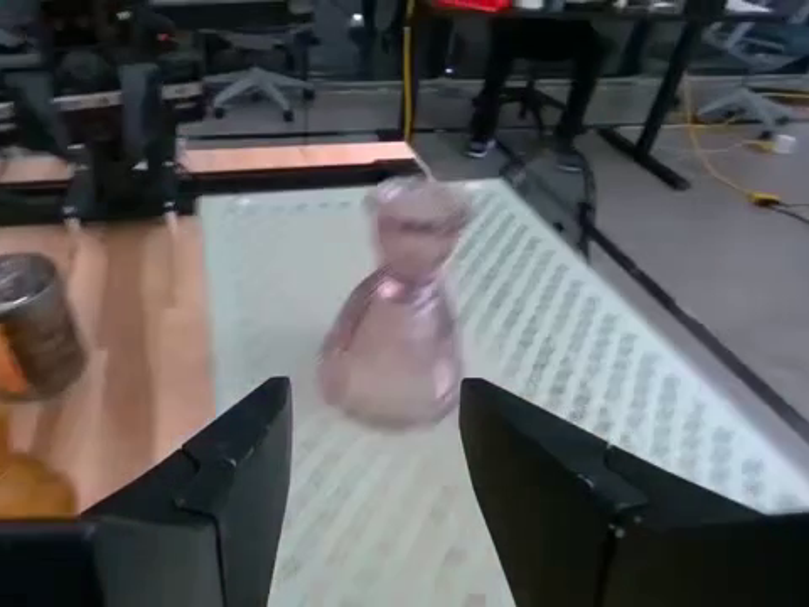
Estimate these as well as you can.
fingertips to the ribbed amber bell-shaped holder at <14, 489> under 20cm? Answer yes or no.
No.
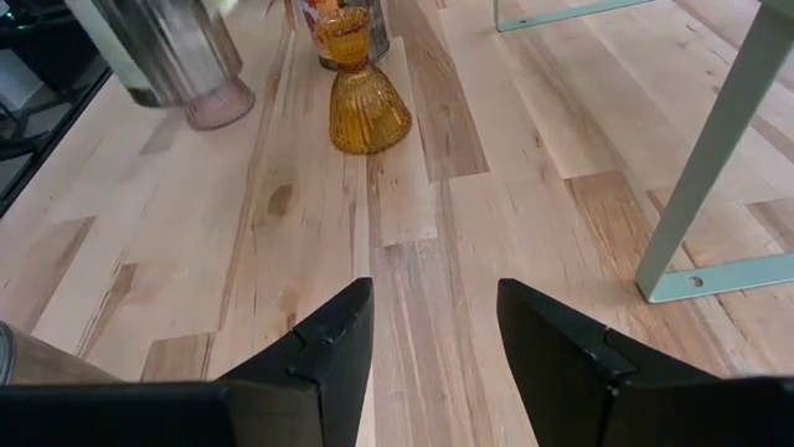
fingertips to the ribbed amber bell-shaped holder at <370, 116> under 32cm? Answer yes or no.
Yes.
